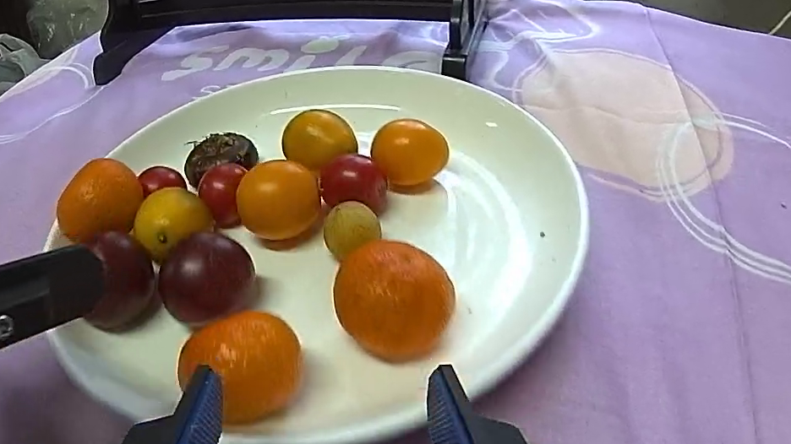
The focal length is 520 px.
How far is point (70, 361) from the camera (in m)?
0.175
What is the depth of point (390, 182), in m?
0.268
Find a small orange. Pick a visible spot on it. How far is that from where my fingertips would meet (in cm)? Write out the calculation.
Where the fingertips would meet: at (330, 391), depth ≈ 12.9 cm
Small orange: at (255, 355), depth ≈ 15.9 cm
Ahead = object depth − fingertip depth = 15.9 − 12.9 = 3.0 cm
Right of the fingertips ≈ -2.3 cm
Down from the fingertips ≈ -0.3 cm
Total distance = √(ahead² + right² + down²) = √(3.0² + (-2.3)² + (-0.3)²) = 3.8 cm
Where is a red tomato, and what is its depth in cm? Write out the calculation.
Location: (349, 176)
Edges: (320, 178), (388, 187)
Apparent size = √((388 − 320)² + (187 − 178)²) = 69 px
Real size ≈ 3.2 cm
Depth = focal length × real size / apparent size = 520 × 3.2 / 69 = 24.1 cm
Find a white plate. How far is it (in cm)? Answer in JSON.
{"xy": [504, 214], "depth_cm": 23.8}
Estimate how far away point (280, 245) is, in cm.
24.9
